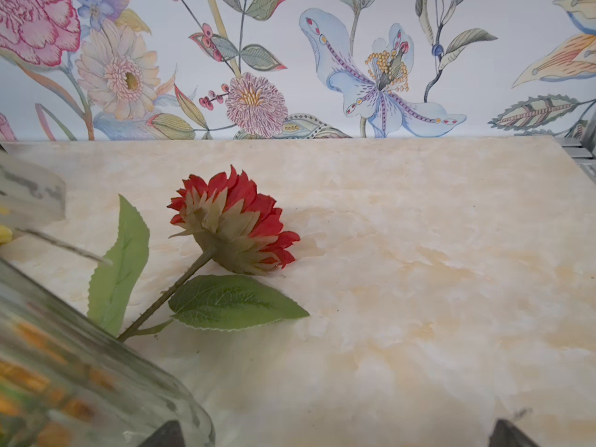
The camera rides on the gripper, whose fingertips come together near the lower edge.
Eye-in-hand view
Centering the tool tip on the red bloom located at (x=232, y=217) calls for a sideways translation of 0.072 m to the left.
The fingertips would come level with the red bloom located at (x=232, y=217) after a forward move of 0.140 m.
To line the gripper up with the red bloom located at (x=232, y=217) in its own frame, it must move 0.020 m up.
